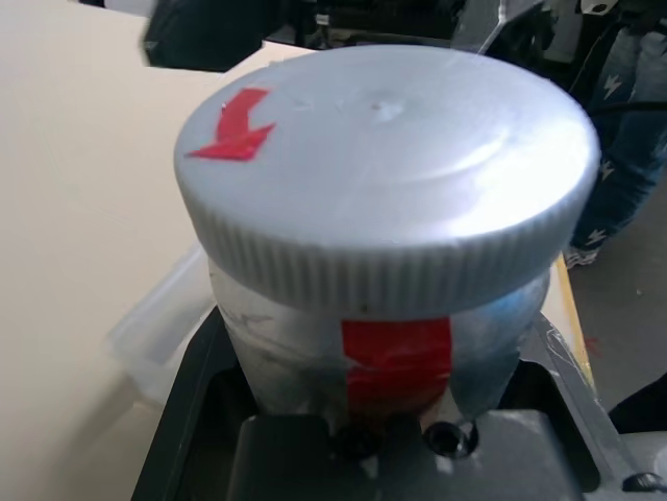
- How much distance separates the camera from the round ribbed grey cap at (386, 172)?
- 55 mm
